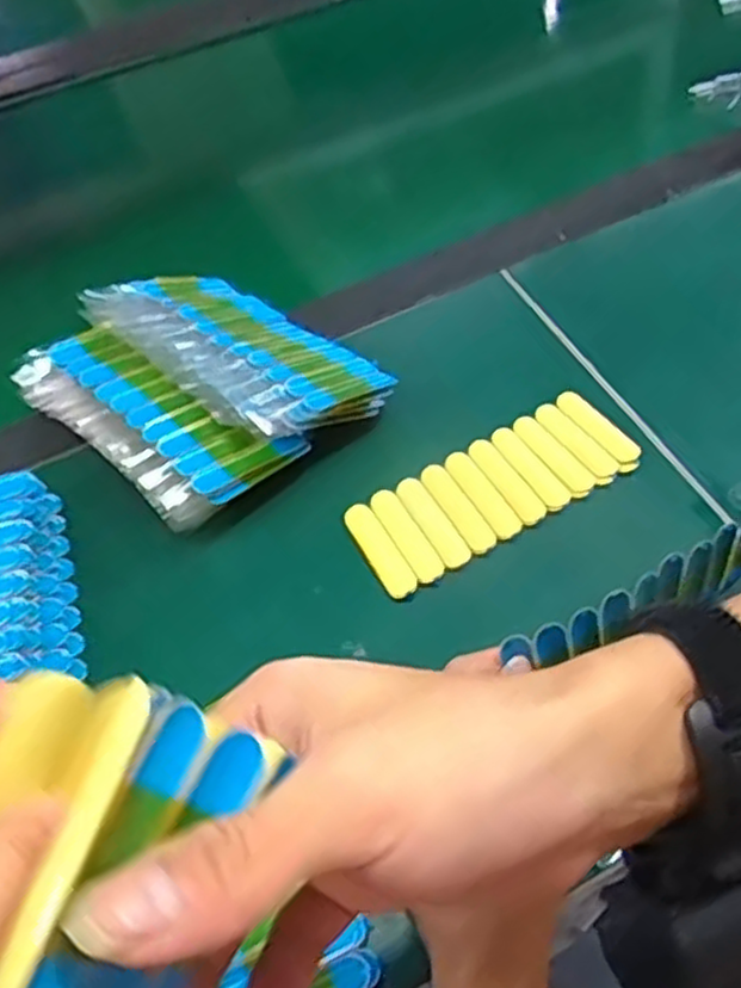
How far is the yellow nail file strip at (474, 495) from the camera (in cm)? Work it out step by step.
Opposite edges: (365, 560), (611, 421)
Physical size ≈ 15.2 cm
Apparent size = sqrt((611 - 365)^2 + (560 - 421)^2) = 283 px
Focal length ≈ 860 px
Depth = focal length * physical size / apparent size = 860 * 15.2 / 283 = 46.2 cm
